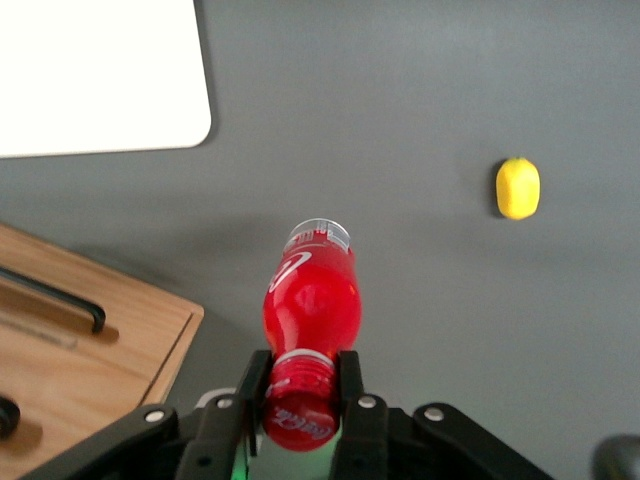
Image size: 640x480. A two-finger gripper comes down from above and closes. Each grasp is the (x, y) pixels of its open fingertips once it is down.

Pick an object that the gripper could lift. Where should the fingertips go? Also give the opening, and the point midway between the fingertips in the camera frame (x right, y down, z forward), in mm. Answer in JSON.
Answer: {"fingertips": [[484, 195], [540, 172]], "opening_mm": 77, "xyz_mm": [247, -74, 505]}

